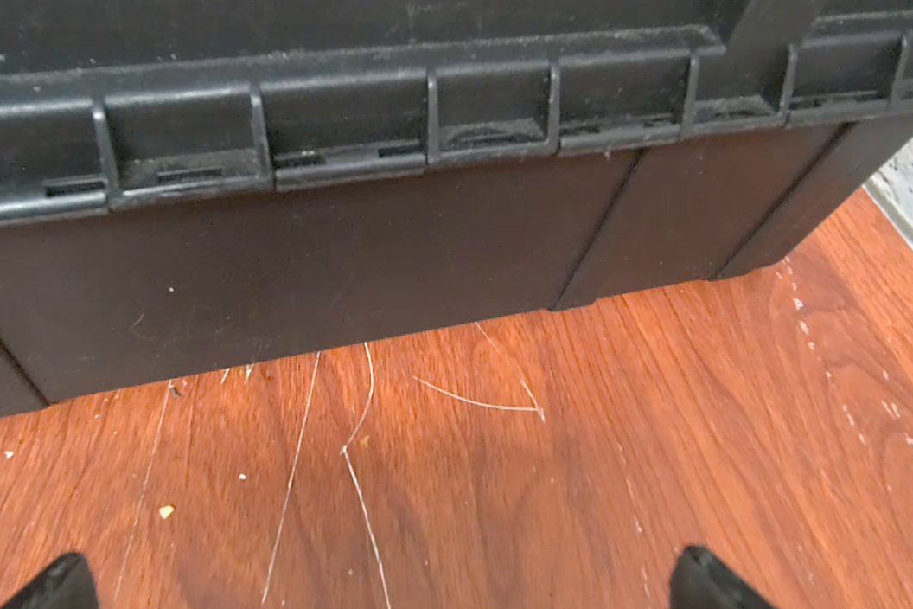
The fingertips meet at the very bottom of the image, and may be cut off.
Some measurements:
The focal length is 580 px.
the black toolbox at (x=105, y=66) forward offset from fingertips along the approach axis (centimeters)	3.6
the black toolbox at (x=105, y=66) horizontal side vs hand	left
